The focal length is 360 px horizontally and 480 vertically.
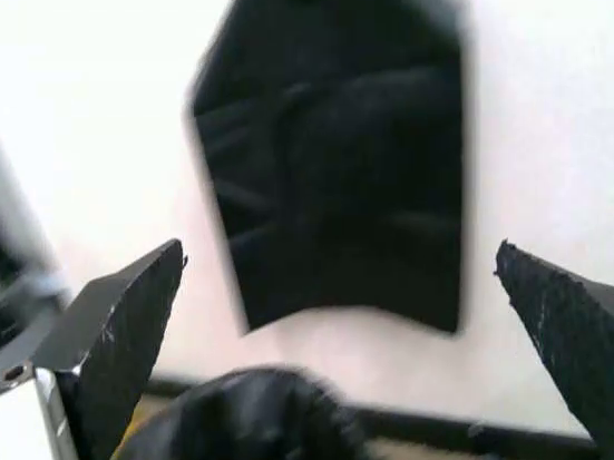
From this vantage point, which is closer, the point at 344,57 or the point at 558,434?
the point at 344,57

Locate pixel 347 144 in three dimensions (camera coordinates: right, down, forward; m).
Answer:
(0.044, -0.072, 0.409)

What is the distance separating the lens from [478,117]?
0.387 metres

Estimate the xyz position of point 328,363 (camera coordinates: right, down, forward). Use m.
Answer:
(0.036, 0.175, 0.626)

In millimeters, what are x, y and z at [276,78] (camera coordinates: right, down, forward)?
(-33, -123, 397)

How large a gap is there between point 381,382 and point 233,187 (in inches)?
13.71

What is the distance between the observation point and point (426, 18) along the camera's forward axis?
0.336 meters

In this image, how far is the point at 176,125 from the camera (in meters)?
0.524

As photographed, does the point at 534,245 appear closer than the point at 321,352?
Yes

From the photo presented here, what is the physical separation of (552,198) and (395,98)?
0.192 metres

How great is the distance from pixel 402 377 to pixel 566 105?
36.3cm

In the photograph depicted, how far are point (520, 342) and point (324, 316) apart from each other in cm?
27.6

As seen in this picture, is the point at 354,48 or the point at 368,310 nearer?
the point at 354,48

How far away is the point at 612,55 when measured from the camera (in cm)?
32.9

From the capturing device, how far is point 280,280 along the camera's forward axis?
50.2cm

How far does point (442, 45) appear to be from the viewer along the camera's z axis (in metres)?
0.340

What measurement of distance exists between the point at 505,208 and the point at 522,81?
0.352ft

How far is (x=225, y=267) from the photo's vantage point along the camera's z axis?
61.0 cm

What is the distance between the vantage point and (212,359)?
725 millimetres

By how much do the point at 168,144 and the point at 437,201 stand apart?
0.387m

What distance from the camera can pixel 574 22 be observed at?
32.9cm
